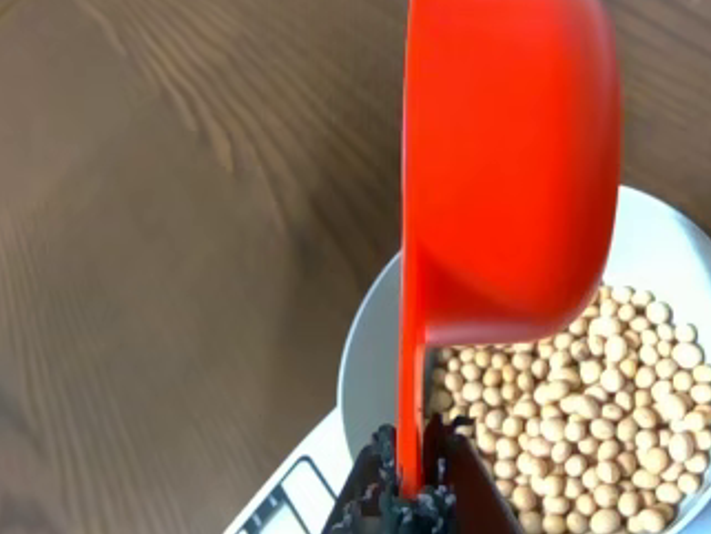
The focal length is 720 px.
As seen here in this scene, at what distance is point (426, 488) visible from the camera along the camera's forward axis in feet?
0.276

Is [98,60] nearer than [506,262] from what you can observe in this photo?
No

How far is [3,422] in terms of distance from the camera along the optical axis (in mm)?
443

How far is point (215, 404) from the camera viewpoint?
1.199ft

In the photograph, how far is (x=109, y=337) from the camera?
43.2cm

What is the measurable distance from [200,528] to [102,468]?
0.259 feet

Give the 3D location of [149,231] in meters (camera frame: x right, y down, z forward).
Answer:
(-0.130, -0.023, 0.465)

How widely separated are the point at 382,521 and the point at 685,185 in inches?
10.36

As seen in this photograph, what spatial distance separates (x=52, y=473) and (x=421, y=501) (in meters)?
0.372

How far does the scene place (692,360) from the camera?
21.4 centimetres

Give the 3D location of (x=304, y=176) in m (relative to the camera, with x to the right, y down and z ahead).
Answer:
(-0.029, -0.053, 0.416)

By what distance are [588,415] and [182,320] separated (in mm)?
255

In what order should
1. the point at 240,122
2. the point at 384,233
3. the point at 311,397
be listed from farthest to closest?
the point at 240,122, the point at 384,233, the point at 311,397

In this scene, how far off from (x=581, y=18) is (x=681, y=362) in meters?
0.155

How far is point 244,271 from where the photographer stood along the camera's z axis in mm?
402

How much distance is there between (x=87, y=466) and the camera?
1.278ft

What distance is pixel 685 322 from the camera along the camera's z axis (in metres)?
0.221

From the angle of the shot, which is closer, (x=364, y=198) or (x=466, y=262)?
(x=466, y=262)

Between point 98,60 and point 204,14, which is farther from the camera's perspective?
point 98,60

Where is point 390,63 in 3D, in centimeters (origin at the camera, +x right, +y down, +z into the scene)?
(2.2, -12.3, 42.8)

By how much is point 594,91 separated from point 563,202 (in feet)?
0.050

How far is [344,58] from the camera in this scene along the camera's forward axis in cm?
45.3

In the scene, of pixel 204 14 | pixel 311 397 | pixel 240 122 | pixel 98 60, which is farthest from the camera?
pixel 98 60
